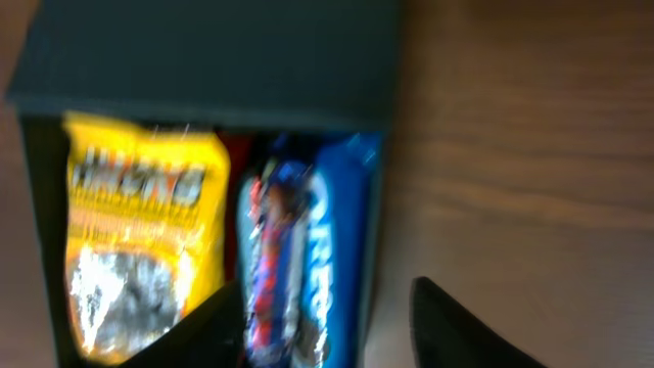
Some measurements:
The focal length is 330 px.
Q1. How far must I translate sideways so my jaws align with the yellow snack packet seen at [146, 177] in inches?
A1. left: 3.9

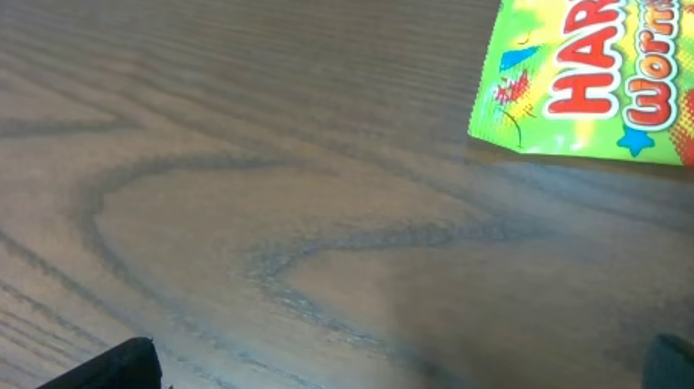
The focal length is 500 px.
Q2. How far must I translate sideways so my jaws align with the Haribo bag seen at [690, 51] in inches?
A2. right: 4.3

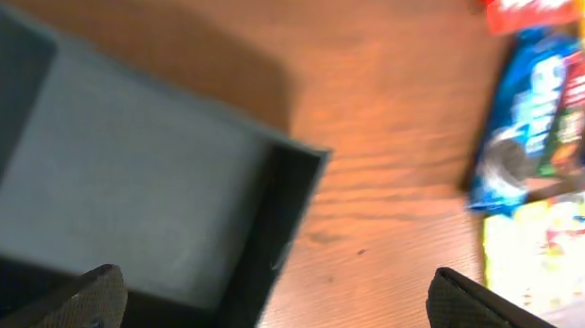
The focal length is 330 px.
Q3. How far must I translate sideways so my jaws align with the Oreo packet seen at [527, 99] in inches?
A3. right: 9.4

